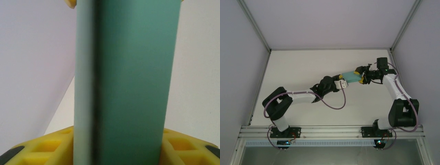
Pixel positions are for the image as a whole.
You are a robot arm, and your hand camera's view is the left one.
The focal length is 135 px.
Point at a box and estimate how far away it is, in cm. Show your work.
Position in the image: (130, 85)
Edges: (74, 81), (170, 83)
Span in the image = sqrt((170 - 74)^2 + (83 - 81)^2) = 96 px
Actual span: about 4.3 cm
Distance from the camera = focal length * actual span / span in the image = 135 * 4.3 / 96 = 6.0 cm
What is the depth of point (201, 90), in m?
0.210
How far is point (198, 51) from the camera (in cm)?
24.8
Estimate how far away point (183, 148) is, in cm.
7.0
